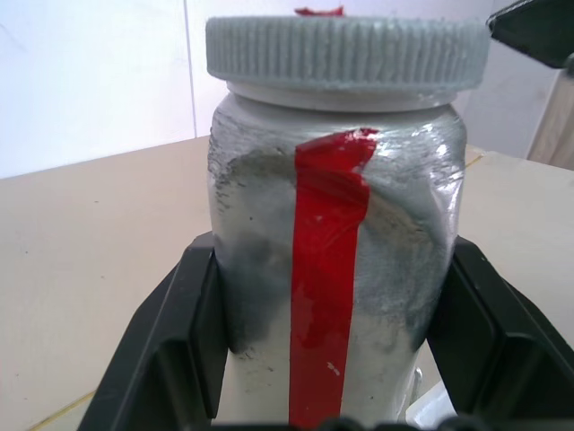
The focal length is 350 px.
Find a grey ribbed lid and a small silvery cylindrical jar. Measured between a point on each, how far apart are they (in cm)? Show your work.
Grey ribbed lid: pixel (285, 57), depth ≈ 5.3 cm
Small silvery cylindrical jar: pixel (339, 136), depth ≈ 5.6 cm
Gap across the image ≈ 1.4 cm
Depth gap = 5.6 - 5.3 = 0.3 cm
Distance = √(gap across the image² + depth gap²) = √(1.4² + 0.3²) = 1.4 cm
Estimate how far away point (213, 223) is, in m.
0.071
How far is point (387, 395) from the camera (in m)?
0.079
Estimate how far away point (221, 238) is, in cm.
6.9
